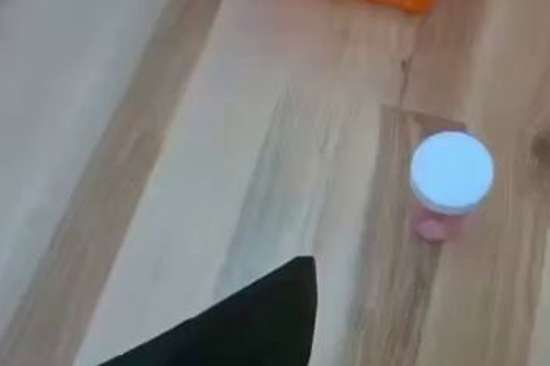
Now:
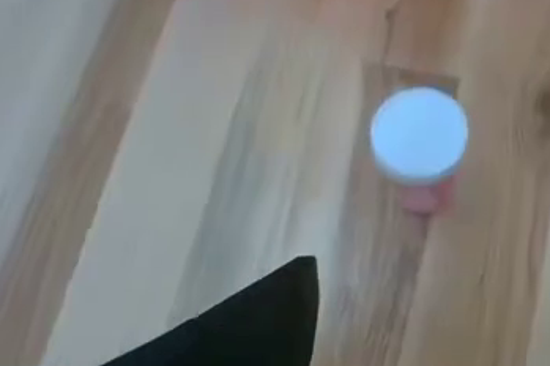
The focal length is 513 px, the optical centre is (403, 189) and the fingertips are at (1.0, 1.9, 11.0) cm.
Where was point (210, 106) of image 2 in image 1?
[240, 138]
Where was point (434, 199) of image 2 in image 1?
[446, 229]
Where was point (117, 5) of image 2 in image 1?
[152, 42]
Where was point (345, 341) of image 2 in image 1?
[364, 356]
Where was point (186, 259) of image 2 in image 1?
[215, 277]
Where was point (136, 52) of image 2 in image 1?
[170, 87]
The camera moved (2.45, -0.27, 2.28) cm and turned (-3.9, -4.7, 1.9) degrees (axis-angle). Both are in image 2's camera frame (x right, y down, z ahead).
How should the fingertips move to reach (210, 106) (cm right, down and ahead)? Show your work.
Match in image 1: (240, 138)
Lens distortion: small
With the camera's turn undone = (240, 138) rotated by (3.9, 4.7, -1.9) degrees = (282, 109)
Parallax in x = 282 − 210 = 72 px
Pixels from centre = 282 − 403 = -121 px
Depth = (focal length × move right − pixels from centre × move ahead) ÷ parallax = (513 × 2.45 − (-121) × 2.28) ÷ 72 = (1256.85 − (-275.88)) ÷ 72 = 1532.73 ÷ 72 = 21.3 cm
Right of the camera = (x − centre x) × depth ÷ focal length = (210 − 403) × 21.3 ÷ 513 = -8.0 cm
Down from the camera = (y − centre y) × depth ÷ focal length = (106 − 189) × 21.3 ÷ 513 = -3.4 cm
From the fingertips = (right, down, depth) − fingertips = (-8.0, -3.4, 21.3) − (1.0, 1.9, 11.0) = (-9.0, -5.3, 10.3) cm
Between the fingers? no
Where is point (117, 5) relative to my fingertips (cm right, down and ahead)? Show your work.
Match in image 1: (152, 42)
Lens distortion: small
With the camera's turn undone = (152, 42) rotated by (3.9, 4.7, -1.9) degrees = (192, 17)
Parallax in x = 192 − 117 = 75 px
Pixels from centre = 192 − 403 = -211 px
Depth = (focal length × move right − pixels from centre × move ahead) ÷ parallax = (513 × 2.45 − (-211) × 2.28) ÷ 75 = (1256.85 − (-481.08)) ÷ 75 = 1737.93 ÷ 75 = 23.2 cm
Right of the camera ≈ -13.1 cm
Down from the camera ≈ -8.4 cm
From the fingertips = (right, down, depth) − fingertips = (-13.1, -8.4, 23.2) − (1.0, 1.9, 11.0) = (-14.1, -10.3, 12.2) cm
Between the fingers? no
